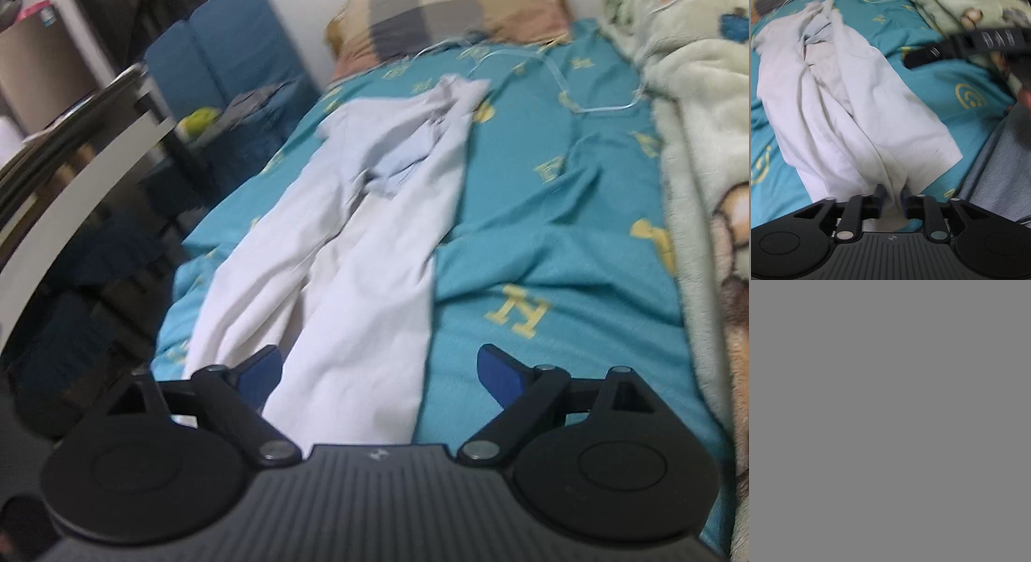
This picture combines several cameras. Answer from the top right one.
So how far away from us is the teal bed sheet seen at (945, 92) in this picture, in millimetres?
273

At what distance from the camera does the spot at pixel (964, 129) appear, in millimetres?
247

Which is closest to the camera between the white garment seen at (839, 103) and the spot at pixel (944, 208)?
spot at pixel (944, 208)

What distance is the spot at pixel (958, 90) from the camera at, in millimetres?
277

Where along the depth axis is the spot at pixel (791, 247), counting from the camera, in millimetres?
43

